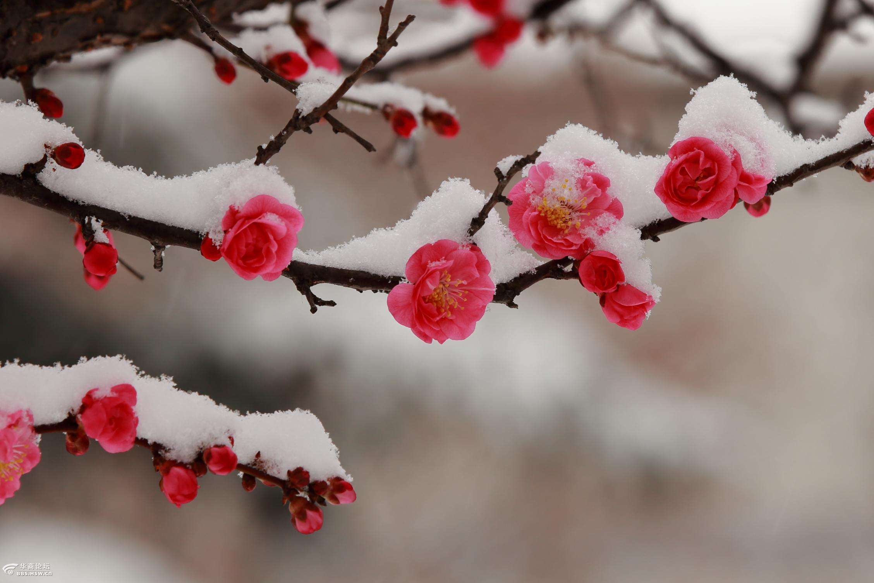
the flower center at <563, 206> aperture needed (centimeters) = 1
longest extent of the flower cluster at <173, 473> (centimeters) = 9
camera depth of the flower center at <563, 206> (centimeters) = 15
